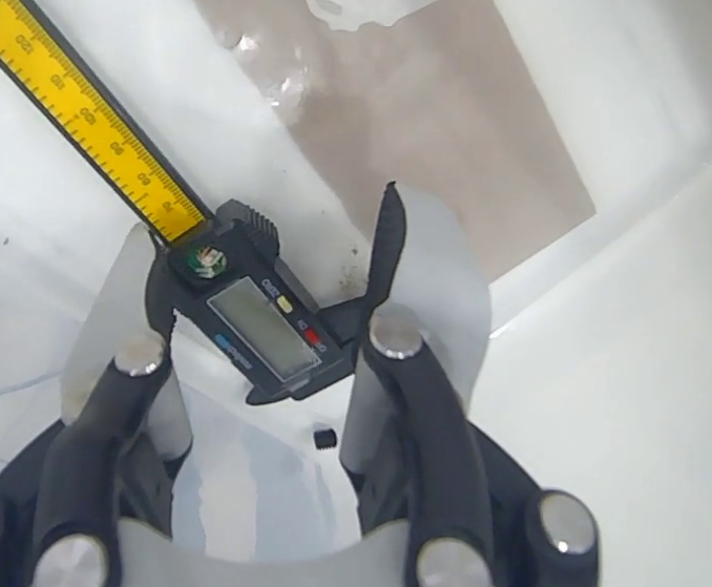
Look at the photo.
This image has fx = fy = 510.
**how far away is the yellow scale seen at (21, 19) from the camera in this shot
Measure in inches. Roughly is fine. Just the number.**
4

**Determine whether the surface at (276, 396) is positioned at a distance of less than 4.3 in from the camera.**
No

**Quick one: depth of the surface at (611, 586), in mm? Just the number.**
348

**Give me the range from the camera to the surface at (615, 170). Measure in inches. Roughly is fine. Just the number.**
6

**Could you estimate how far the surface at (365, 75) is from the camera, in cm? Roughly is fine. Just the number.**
13

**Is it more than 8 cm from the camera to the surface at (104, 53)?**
Yes

